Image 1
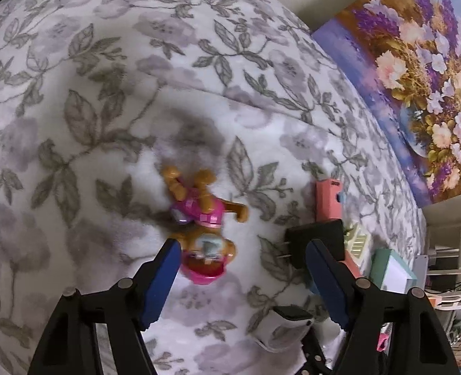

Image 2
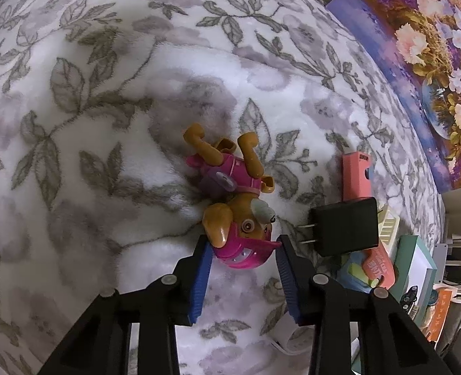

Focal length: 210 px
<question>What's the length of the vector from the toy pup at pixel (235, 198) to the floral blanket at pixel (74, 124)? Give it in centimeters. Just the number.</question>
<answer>11.1</answer>
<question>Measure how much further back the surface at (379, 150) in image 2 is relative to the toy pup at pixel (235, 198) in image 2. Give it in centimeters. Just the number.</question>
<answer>11.5</answer>
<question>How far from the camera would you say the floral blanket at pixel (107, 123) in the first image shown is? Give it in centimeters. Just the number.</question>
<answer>13.6</answer>
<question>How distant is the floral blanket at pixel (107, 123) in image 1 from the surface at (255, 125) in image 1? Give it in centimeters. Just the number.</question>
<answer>13.3</answer>
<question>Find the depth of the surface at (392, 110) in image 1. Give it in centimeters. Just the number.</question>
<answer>32.3</answer>
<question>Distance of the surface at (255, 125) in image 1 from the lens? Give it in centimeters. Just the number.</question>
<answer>19.2</answer>
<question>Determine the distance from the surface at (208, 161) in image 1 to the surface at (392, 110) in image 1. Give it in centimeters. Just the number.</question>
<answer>42.1</answer>
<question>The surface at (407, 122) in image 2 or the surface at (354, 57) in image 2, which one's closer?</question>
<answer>surface at (354, 57) in image 2</answer>
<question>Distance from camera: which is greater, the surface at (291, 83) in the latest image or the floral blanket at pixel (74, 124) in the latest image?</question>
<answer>surface at (291, 83) in the latest image</answer>
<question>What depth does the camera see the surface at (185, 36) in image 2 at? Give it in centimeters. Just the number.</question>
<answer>13.3</answer>
